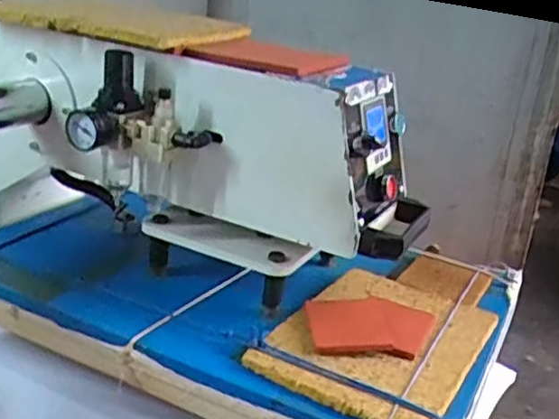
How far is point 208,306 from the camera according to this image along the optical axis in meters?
0.764

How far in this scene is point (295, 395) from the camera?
23.04 inches

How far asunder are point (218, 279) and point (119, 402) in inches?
6.69

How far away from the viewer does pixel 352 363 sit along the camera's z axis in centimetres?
62.2

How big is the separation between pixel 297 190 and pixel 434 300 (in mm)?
233

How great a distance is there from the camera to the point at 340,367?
0.614 meters

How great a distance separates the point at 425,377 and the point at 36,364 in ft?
1.487

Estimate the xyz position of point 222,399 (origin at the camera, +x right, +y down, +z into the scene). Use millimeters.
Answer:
(-52, 175, 607)

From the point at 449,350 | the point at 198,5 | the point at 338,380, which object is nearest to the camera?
the point at 338,380

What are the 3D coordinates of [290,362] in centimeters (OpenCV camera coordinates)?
(1.0, 14.3, 61.3)

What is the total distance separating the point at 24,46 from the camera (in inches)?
29.85

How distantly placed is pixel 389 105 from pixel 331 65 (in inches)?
3.13

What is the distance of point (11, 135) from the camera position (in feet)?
2.660

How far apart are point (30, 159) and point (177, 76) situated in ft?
0.847

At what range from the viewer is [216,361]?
0.624 meters

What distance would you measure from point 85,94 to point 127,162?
0.366 feet

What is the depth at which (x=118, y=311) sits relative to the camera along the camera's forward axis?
0.684 meters

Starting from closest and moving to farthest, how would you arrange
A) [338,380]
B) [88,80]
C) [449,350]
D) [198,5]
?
1. [338,380]
2. [449,350]
3. [88,80]
4. [198,5]

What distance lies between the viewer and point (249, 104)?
642 millimetres

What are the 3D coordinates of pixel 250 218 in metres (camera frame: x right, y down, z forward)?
(-0.030, 0.009, 0.686)

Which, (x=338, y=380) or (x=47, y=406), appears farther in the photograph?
(x=47, y=406)

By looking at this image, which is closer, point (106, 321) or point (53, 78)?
point (106, 321)

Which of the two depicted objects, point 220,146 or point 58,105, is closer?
point 220,146
